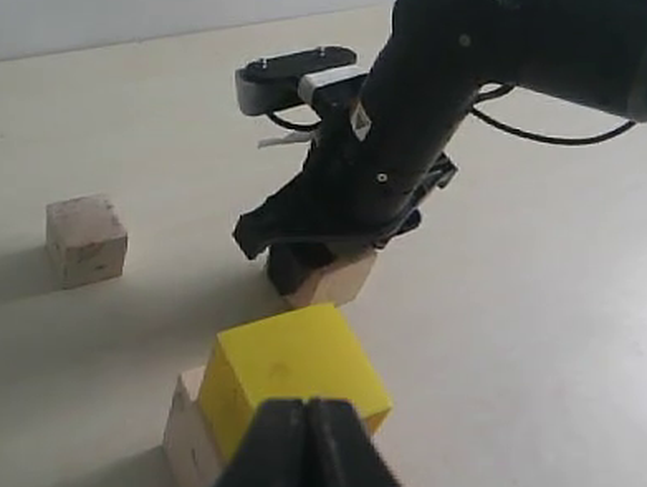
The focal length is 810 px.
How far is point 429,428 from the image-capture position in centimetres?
52.3

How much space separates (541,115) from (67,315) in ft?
1.61

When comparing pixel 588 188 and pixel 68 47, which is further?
pixel 588 188

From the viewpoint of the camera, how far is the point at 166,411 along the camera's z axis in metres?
0.48

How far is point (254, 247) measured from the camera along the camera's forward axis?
19.03 inches

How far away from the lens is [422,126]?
0.43 meters

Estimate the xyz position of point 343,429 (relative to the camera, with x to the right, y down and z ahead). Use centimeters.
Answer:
(0.3, 2.4, 10.4)

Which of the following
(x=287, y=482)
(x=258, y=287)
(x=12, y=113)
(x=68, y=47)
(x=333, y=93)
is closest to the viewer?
(x=287, y=482)

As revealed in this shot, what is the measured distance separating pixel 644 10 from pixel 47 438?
1.219 feet

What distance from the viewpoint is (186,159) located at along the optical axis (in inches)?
24.57

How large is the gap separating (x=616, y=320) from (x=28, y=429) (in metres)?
0.43

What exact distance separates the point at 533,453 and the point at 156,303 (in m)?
0.26

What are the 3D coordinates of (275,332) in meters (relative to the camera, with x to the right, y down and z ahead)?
(-0.022, 0.040, 0.367)

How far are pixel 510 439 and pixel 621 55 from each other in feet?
0.89

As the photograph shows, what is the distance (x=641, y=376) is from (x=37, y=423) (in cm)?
41.6

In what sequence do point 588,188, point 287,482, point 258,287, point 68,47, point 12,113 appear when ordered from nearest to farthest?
1. point 287,482
2. point 258,287
3. point 12,113
4. point 68,47
5. point 588,188

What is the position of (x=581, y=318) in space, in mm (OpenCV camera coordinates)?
(194, 57, 621)

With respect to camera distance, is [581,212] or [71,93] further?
[581,212]

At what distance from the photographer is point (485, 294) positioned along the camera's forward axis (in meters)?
0.61

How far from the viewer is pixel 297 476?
94 millimetres

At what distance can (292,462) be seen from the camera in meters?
0.10

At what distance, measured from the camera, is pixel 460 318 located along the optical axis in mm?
590

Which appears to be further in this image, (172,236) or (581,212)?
(581,212)
